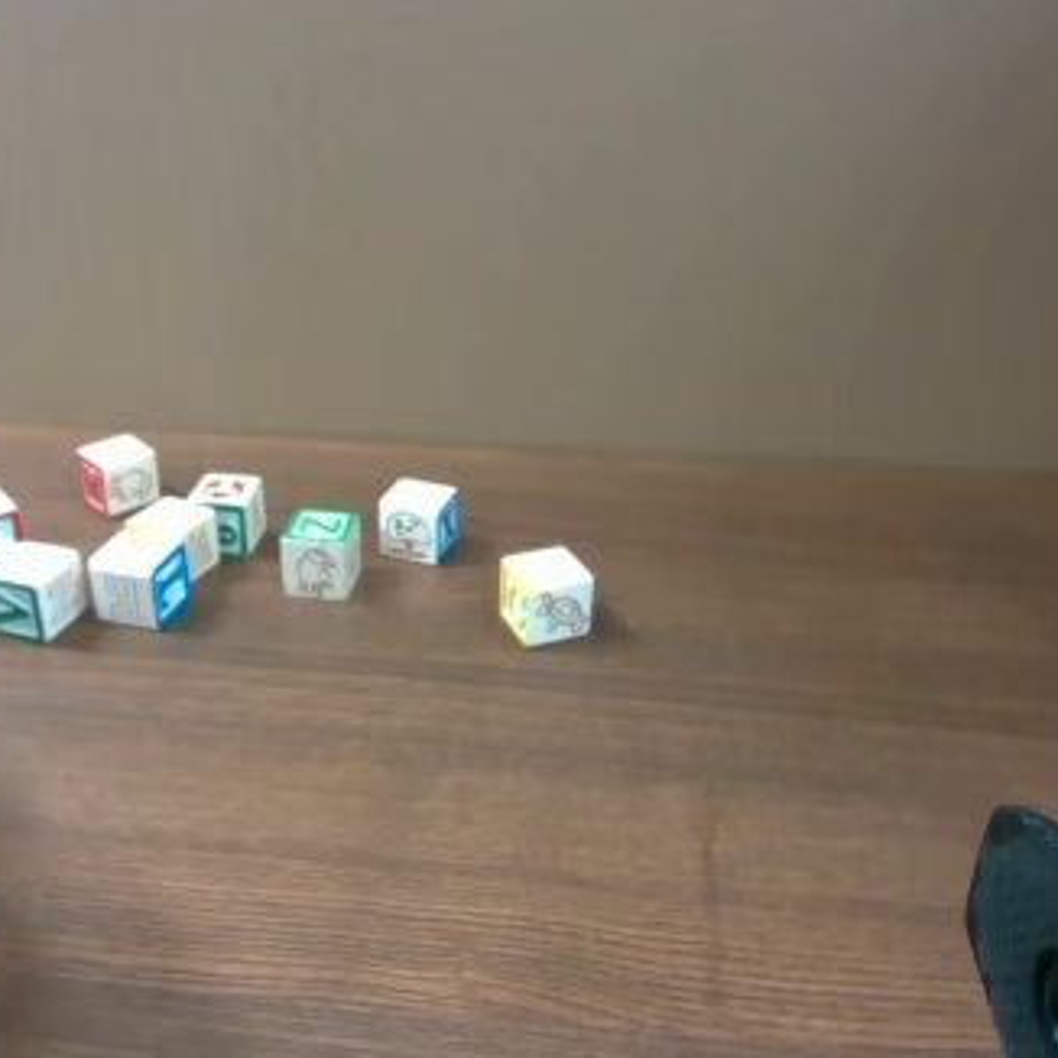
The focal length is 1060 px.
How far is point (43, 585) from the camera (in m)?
0.433
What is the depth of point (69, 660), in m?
0.432
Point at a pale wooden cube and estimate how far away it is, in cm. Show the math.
Pixel: (420, 504)
Edges: (378, 514), (458, 527)
Span in pixels = √((458 − 378)² + (527 − 514)²) = 81 px
Real span ≈ 3.9 cm
Distance = focal length × real span ÷ span in pixels = 1060 × 3.9 ÷ 81 = 51.0 cm
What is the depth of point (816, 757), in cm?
38.8
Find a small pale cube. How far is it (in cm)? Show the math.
Pixel: (550, 585)
Edges: (501, 595), (592, 595)
Span in pixels = 592 − 501 = 91 px
Real span ≈ 3.9 cm
Distance = focal length × real span ÷ span in pixels = 1060 × 3.9 ÷ 91 = 45.4 cm
